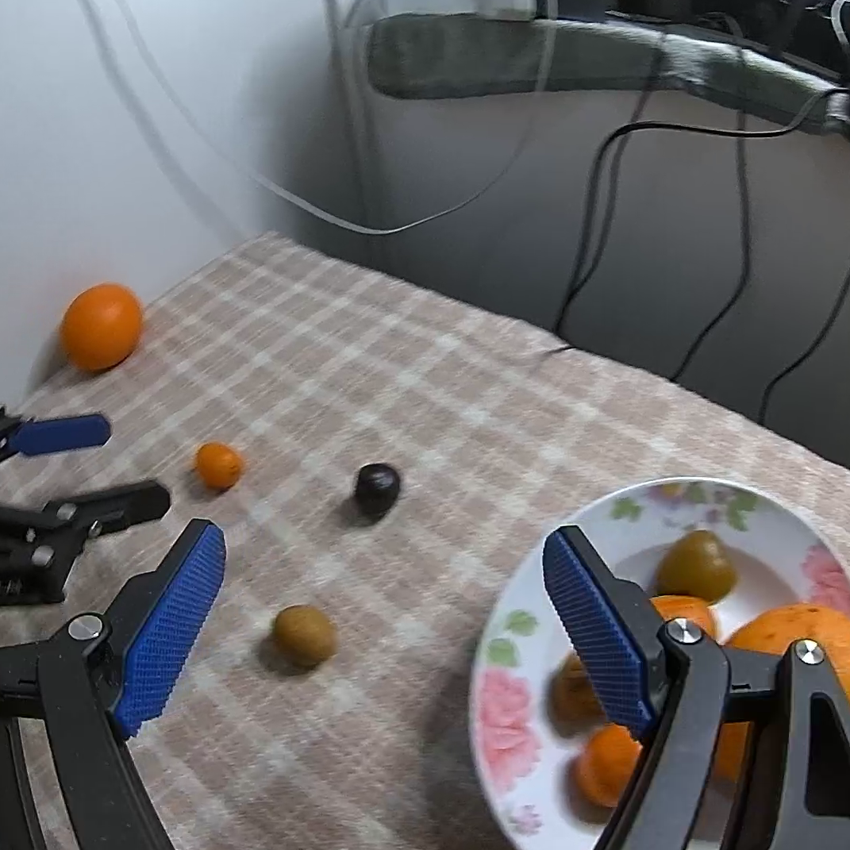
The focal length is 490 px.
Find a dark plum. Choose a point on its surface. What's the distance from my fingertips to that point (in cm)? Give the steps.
Where the fingertips would meet: at (383, 535), depth ≈ 12.9 cm
Dark plum: at (377, 489), depth ≈ 22.3 cm
Forward = object depth - fingertip depth = 22.3 - 12.9 = 9.4 cm
Right of the fingertips ≈ -0.2 cm
Down from the fingertips ≈ 0.4 cm
Distance = sqrt(forward^2 + right^2 + down^2) = sqrt(9.4^2 + (-0.2)^2 + 0.4^2) = 9.4 cm
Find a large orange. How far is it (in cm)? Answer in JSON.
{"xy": [101, 326], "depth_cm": 32.8}
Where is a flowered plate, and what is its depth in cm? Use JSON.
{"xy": [502, 701], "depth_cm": 14.0}
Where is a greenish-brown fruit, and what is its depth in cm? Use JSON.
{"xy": [693, 567], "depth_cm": 15.3}
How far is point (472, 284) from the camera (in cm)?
51.6
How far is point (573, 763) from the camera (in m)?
0.130
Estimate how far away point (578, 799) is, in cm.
11.6
